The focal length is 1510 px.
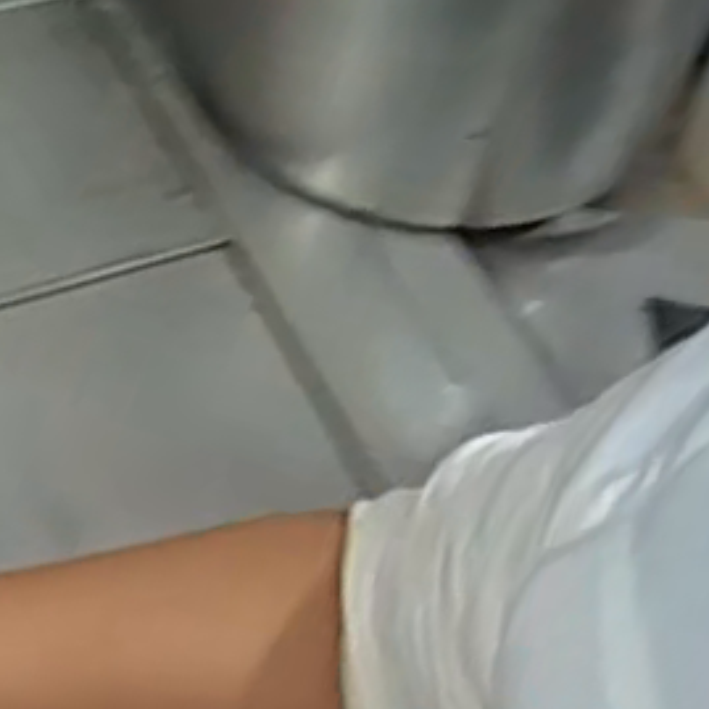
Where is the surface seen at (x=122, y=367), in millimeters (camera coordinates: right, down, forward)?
(-113, 7, 730)

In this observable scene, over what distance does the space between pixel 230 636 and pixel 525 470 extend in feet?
0.363

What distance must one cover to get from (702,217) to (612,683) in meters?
0.671

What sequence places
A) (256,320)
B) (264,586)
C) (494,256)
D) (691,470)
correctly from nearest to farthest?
(691,470)
(264,586)
(256,320)
(494,256)

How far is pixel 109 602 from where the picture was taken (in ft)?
1.369

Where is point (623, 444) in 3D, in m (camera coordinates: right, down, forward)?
(0.049, 0.016, 0.291)

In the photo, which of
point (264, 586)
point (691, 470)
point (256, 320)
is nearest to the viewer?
point (691, 470)

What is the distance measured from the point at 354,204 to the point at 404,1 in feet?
0.437

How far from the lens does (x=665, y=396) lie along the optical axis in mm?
291

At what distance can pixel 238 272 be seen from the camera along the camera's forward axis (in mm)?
767

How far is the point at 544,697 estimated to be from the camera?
270 millimetres

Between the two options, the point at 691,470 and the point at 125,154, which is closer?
the point at 691,470

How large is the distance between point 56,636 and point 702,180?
0.591 meters

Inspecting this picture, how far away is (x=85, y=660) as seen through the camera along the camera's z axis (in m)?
0.411

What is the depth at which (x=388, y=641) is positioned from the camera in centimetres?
41.6

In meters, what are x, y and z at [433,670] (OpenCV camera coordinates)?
(0.019, 0.078, 0.387)

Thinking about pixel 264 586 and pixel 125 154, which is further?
pixel 125 154

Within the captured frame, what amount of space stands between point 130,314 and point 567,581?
48.3 centimetres

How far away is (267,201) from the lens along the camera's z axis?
81.1 centimetres

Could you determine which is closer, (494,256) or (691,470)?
(691,470)

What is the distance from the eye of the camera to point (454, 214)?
81.2cm

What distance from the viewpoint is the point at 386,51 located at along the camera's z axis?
2.443 ft

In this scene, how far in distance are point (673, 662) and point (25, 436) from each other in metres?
0.504
